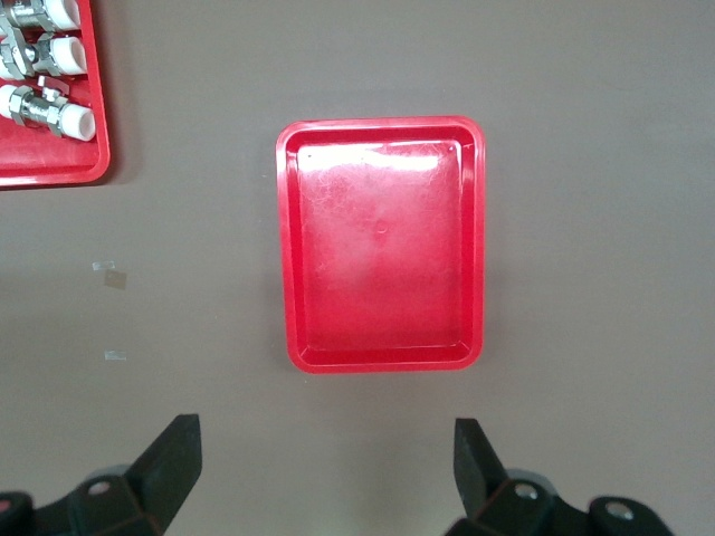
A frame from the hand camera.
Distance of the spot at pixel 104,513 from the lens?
9.7 centimetres.
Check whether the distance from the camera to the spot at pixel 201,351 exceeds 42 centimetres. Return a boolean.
True
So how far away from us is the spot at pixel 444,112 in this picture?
56.2 centimetres.
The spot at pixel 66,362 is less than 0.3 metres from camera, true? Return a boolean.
False
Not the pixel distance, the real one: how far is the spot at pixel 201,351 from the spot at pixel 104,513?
55.0 centimetres.
